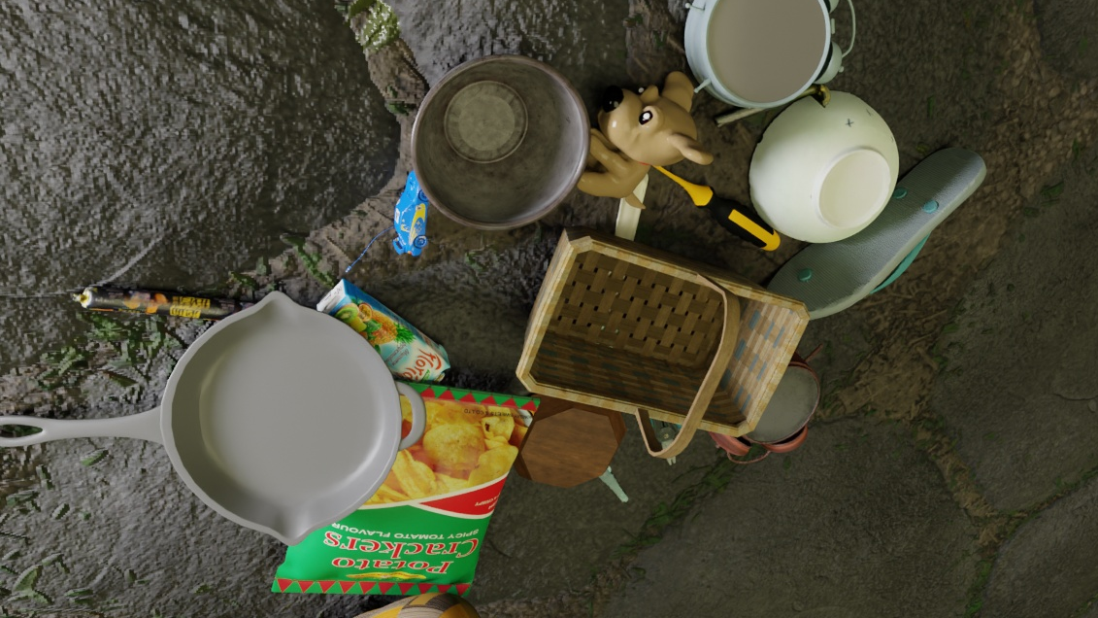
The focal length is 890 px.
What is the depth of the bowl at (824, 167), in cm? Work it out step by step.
Opposite edges: (831, 91), (831, 242)
Actual size ≈ 14.8 cm
Apparent size = 242 - 91 = 151 px
Depth = focal length × actual size / apparent size = 890 × 14.8 / 151 = 87.2 cm
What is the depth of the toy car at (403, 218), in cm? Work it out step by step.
Opposite edges: (414, 171), (346, 273)
Actual size ≈ 10.3 cm
Apparent size = √((414 - 346)² + (273 - 171)²) = 123 px
Depth = focal length × actual size / apparent size = 890 × 10.3 / 123 = 74.5 cm
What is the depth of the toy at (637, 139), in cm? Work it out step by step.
Opposite edges: (642, 88), (642, 207)
Actual size ≈ 10.2 cm
Apparent size = 207 - 88 = 119 px
Depth = focal length × actual size / apparent size = 890 × 10.2 / 119 = 76.3 cm
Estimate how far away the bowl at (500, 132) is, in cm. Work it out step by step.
Opposite edges: (411, 142), (590, 142)
Actual size ≈ 14.6 cm
Apparent size = 590 - 411 = 179 px
Depth = focal length × actual size / apparent size = 890 × 14.6 / 179 = 72.6 cm
